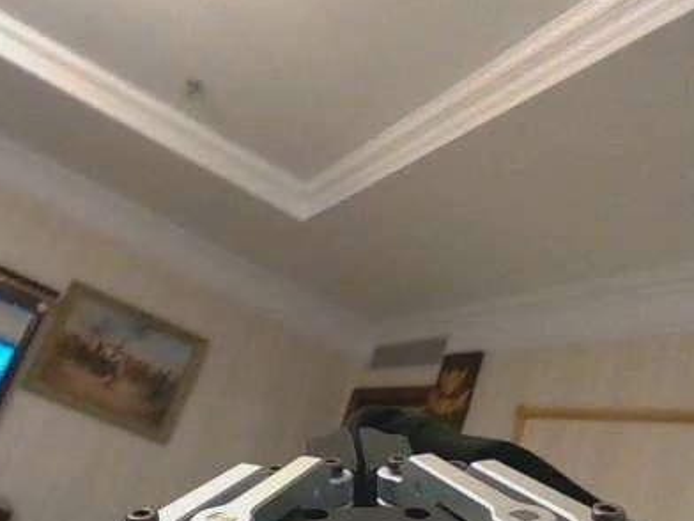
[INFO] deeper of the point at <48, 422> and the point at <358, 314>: The point at <358, 314>
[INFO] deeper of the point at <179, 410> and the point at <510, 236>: The point at <179, 410>
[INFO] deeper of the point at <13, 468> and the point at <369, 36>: The point at <13, 468>
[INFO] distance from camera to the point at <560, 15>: 1.79 m
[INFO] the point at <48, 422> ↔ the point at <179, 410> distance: 0.66 m
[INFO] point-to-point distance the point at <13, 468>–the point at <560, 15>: 3.05 m
